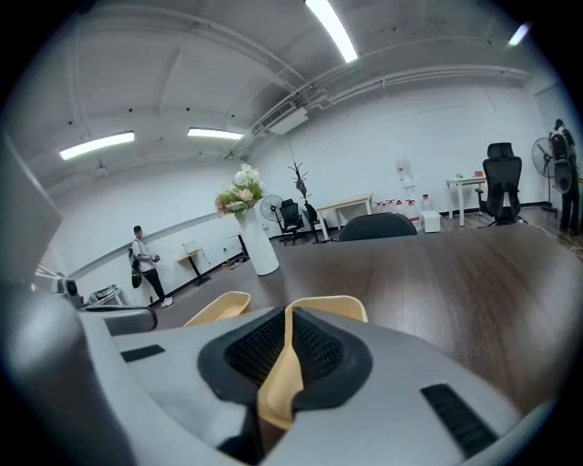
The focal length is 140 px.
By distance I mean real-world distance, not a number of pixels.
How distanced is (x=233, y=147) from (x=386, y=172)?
3705 mm

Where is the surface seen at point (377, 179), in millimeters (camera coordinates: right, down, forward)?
(1707, -1191, 2360)

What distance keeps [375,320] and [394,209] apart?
2666mm

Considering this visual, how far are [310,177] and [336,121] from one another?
4.680ft

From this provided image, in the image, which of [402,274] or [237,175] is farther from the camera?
[237,175]

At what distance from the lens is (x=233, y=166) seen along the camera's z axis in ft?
12.19

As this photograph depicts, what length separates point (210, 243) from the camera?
10.593ft

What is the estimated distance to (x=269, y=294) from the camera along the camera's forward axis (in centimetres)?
35.1

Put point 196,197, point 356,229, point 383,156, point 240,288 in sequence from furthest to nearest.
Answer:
point 196,197
point 383,156
point 356,229
point 240,288

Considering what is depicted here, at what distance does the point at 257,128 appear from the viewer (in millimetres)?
2739

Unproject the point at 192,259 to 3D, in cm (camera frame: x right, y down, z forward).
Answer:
(-231.4, 47.6, 279.7)

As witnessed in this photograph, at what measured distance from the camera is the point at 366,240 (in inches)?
18.33

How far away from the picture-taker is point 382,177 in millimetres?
2288

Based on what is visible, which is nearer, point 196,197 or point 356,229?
point 356,229

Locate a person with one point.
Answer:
(142,265)

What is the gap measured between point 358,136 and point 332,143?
23.05 inches

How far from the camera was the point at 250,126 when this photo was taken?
2.81m

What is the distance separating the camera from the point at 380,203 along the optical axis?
92.74 inches
